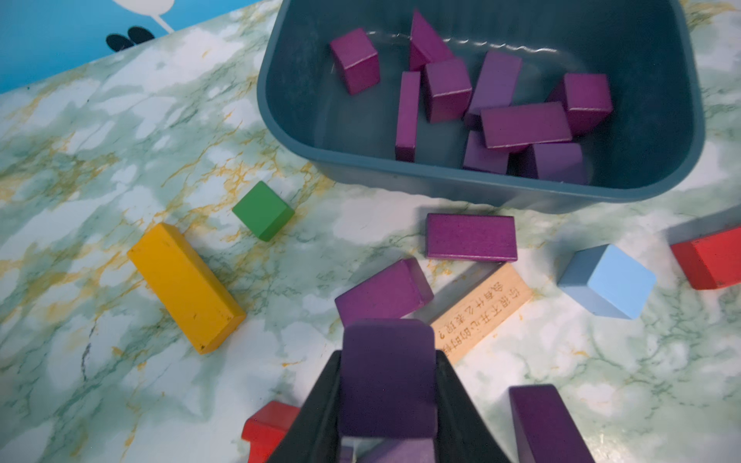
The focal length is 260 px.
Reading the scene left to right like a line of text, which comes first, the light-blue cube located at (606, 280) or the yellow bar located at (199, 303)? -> the yellow bar
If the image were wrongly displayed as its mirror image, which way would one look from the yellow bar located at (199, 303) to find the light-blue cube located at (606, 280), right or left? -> left
